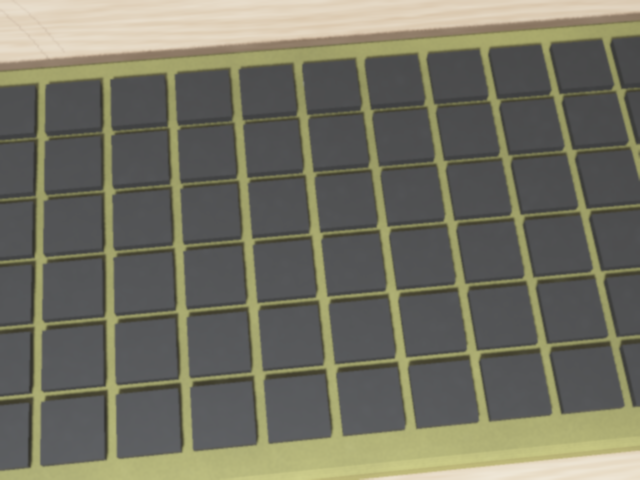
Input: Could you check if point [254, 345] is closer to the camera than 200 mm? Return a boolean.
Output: False
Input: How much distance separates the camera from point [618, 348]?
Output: 246 mm.
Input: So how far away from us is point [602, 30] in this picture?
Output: 285 mm.
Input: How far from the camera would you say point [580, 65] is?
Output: 277 mm.
